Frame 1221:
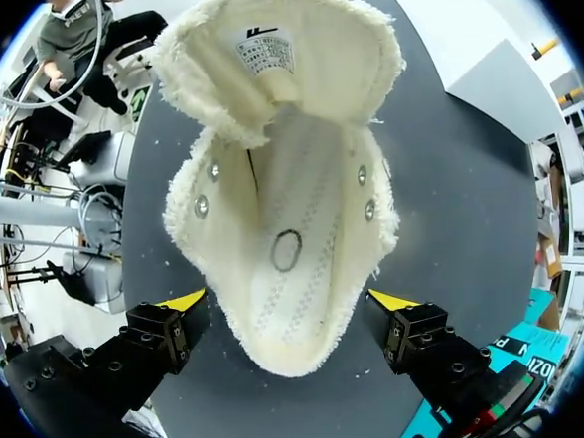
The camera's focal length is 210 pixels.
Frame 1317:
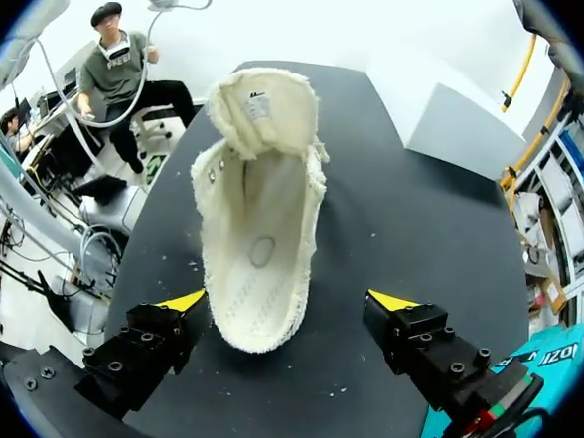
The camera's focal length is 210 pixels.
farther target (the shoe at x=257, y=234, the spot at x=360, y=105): spot at x=360, y=105
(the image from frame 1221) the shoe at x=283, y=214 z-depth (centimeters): 16.9
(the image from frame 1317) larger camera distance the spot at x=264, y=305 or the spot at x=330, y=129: spot at x=330, y=129
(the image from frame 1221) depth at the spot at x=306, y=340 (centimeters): 15.2
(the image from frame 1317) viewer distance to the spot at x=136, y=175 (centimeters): 119.9
